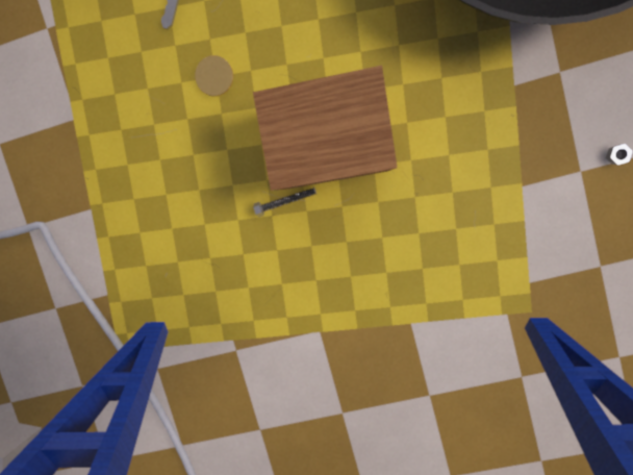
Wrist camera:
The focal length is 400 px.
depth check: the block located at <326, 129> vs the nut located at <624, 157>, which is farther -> The nut is farther.
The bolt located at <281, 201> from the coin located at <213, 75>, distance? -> 8.5 cm
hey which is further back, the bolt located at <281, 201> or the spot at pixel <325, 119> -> Looks like the bolt located at <281, 201>.
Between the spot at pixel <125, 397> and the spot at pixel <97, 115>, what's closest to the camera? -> The spot at pixel <125, 397> is the nearer one.
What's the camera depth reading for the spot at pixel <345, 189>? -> Its depth is about 23.9 cm.
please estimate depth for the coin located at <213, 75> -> The camera is 23.5 cm from the coin located at <213, 75>.
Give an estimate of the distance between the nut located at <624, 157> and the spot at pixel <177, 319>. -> roughly 28.2 cm
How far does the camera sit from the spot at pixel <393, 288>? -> The camera is 24.5 cm from the spot at pixel <393, 288>.
